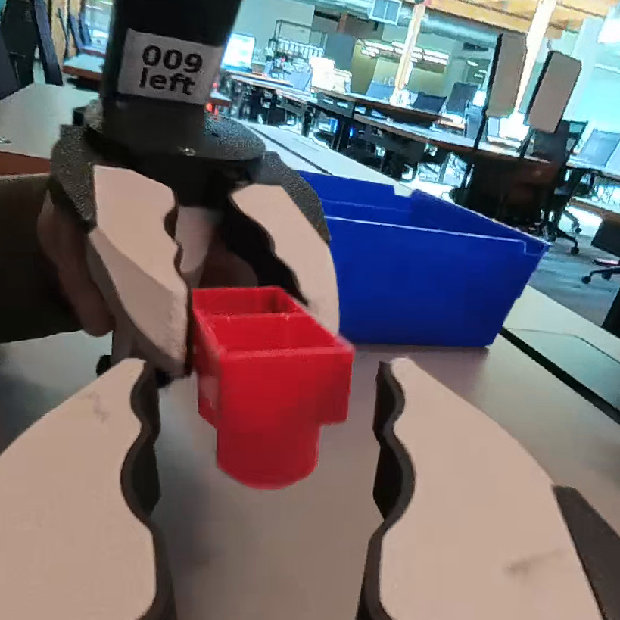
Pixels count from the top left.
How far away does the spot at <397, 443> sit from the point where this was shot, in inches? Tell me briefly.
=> The distance from the camera to the spot at <397, 443> is 3.9 inches.
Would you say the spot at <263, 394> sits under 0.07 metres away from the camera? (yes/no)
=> No
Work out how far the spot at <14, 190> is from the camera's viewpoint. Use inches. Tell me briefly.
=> The range from the camera to the spot at <14, 190> is 11.7 inches.
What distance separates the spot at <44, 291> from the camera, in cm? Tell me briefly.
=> Measured from the camera, the spot at <44, 291> is 29.8 centimetres away.
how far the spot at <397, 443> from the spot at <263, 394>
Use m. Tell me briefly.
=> Measured point to point, the spot at <397, 443> and the spot at <263, 394> are 0.043 metres apart.
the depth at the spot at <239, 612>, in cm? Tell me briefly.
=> The spot at <239, 612> has a depth from the camera of 21.9 centimetres.
